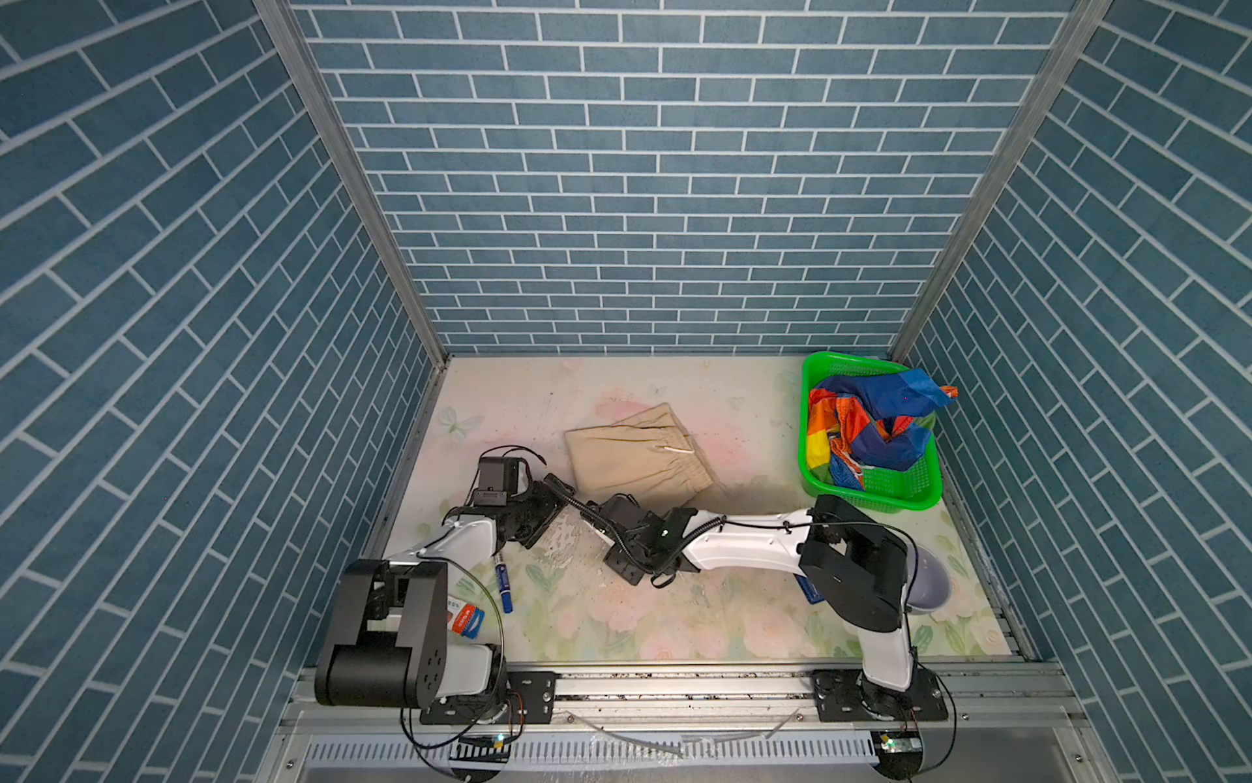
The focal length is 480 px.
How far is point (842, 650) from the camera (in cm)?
80.1
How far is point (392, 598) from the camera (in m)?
0.481
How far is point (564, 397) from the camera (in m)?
1.158
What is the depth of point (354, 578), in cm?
45.4
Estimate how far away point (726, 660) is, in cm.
80.9
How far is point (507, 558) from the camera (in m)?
0.899
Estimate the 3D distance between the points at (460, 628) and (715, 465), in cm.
56.8
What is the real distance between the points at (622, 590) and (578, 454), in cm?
28.8
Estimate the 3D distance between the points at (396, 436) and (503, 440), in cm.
23.7
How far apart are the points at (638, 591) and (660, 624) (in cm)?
6.9
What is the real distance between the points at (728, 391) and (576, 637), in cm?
63.8
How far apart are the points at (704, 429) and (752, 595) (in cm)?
37.1
